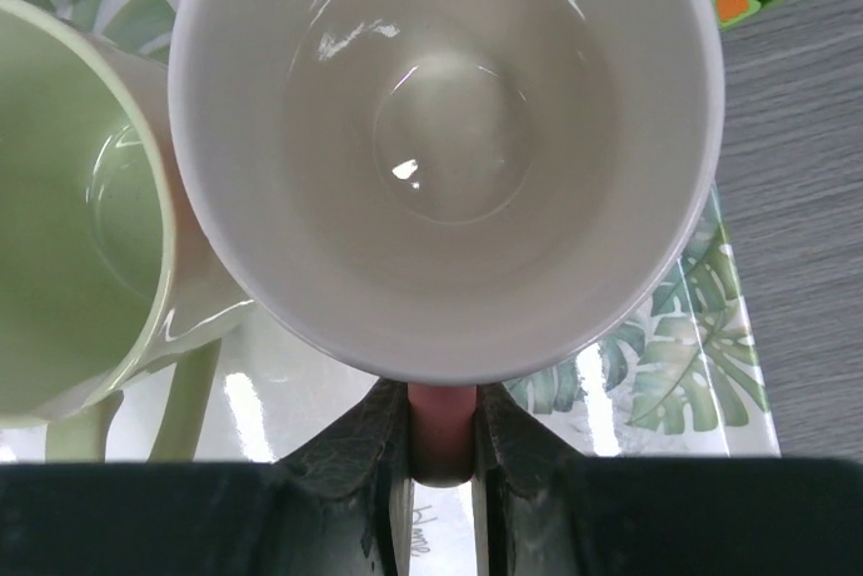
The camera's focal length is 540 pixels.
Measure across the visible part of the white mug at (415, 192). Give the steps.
Real size ≈ 7.9 cm
Edge pixels: (189, 192), (707, 192)
Size in the image = 707 − 189 = 518 px
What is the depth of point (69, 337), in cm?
15.4
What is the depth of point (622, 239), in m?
0.090
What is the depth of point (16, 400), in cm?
11.9
